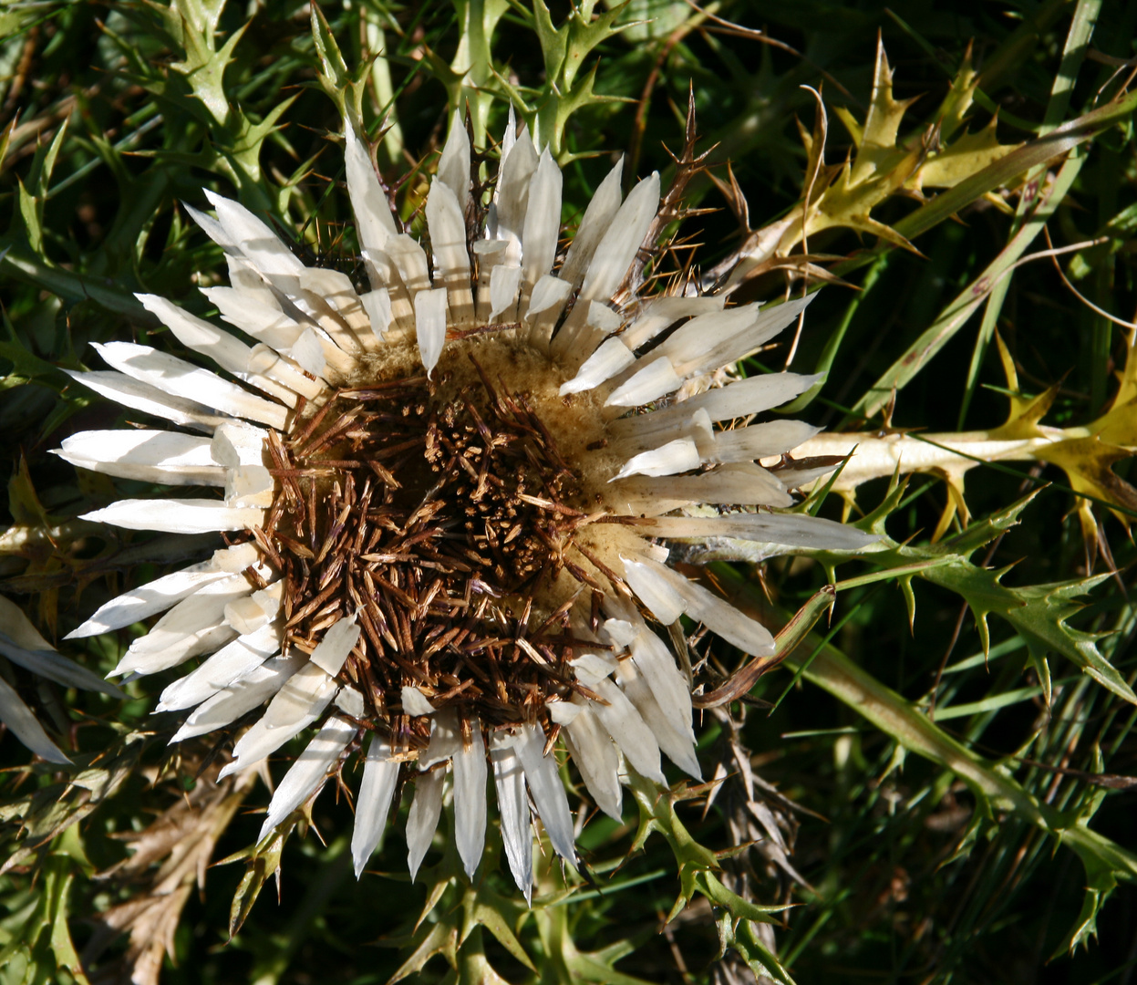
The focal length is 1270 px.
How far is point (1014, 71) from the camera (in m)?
0.148
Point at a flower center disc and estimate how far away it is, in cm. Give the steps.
Location: (436, 539)
Edges: (364, 376), (514, 723)
Size in pixels = sqrt((514 - 364)**2 + (723 - 376)**2) = 378 px
Actual size ~ 3.8 cm
Depth = focal length * actual size / size in pixels = 1270 * 3.8 / 378 = 12.8 cm
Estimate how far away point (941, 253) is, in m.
0.159
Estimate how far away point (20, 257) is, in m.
0.137
